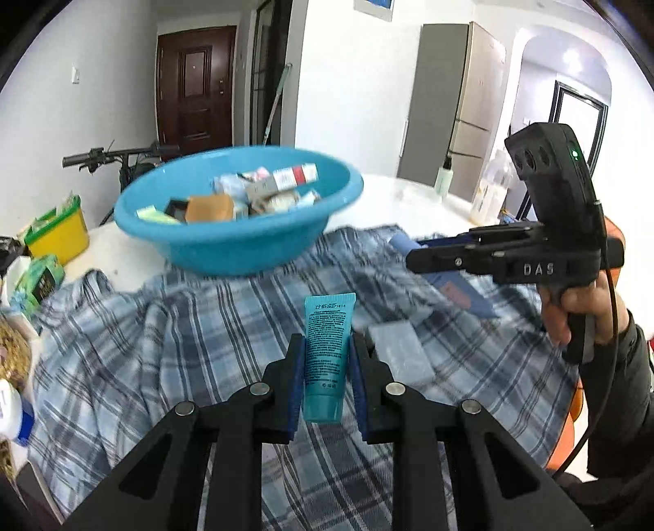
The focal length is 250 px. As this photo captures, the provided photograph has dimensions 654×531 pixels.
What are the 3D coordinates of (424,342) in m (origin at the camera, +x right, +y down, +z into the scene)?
(0.100, 0.068, 0.237)

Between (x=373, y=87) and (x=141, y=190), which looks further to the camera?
(x=373, y=87)

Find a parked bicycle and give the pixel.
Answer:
(123,157)

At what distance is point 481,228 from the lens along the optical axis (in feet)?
0.654

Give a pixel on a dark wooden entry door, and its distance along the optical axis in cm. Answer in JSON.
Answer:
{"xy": [195, 86], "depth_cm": 258.9}

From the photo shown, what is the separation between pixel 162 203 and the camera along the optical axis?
0.332m

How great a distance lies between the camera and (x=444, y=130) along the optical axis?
1418 millimetres

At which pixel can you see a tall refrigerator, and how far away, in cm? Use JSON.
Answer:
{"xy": [458, 106], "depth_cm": 123.6}

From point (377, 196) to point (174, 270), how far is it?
0.432m

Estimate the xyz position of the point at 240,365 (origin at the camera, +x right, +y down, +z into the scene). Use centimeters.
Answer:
(-7.7, 7.9, 20.4)

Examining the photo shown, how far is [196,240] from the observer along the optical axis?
184mm

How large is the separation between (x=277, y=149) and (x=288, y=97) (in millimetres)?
1362

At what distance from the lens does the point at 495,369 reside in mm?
208

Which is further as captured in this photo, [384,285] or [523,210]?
[523,210]

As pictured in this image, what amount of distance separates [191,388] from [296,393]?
0.151 m

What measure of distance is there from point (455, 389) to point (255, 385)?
0.198 meters

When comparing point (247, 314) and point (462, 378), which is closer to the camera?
point (462, 378)

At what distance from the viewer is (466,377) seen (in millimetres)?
205

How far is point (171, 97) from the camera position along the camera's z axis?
2510 millimetres

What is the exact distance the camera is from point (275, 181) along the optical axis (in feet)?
0.888
